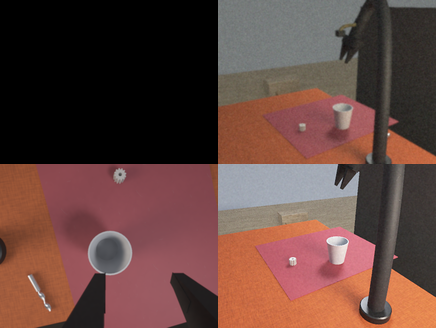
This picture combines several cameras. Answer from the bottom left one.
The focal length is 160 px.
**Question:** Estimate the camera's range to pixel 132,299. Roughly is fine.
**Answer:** 17 in

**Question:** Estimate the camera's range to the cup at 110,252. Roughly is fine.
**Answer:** 16 in

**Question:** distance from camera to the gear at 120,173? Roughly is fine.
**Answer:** 15 in

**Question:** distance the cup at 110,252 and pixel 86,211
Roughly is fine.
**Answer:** 5 in

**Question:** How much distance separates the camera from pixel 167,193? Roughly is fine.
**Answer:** 16 in

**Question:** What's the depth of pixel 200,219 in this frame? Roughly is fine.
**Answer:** 17 in

